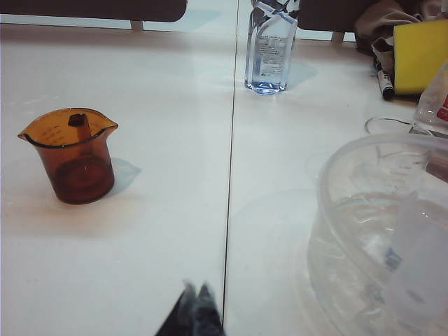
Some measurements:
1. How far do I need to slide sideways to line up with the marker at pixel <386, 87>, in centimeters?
right 21.6 cm
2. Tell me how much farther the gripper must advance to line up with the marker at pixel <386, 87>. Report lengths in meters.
0.367 m
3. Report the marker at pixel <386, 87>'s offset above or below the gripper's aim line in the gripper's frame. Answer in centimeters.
down 5.3 cm
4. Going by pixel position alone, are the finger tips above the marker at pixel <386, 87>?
no
